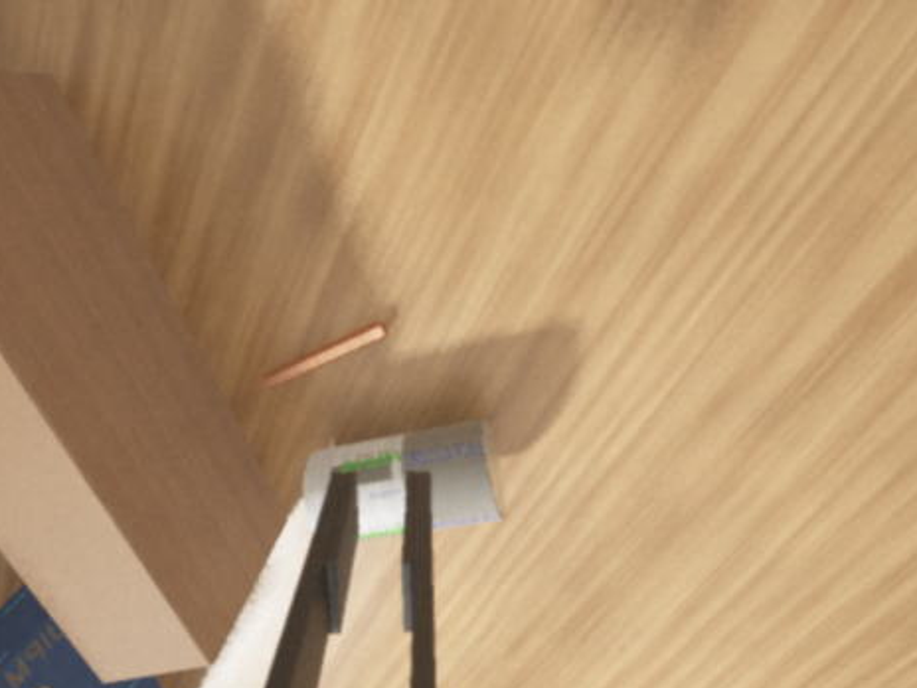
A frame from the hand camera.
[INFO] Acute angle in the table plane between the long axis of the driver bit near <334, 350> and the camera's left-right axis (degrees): 26°
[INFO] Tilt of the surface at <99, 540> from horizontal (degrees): 0°
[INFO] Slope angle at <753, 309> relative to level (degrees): 0°
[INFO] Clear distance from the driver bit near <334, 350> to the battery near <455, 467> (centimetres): 2.6 cm
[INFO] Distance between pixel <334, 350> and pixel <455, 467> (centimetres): 5.5 cm
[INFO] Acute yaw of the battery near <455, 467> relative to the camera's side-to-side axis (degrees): 15°
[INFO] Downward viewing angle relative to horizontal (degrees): 68°
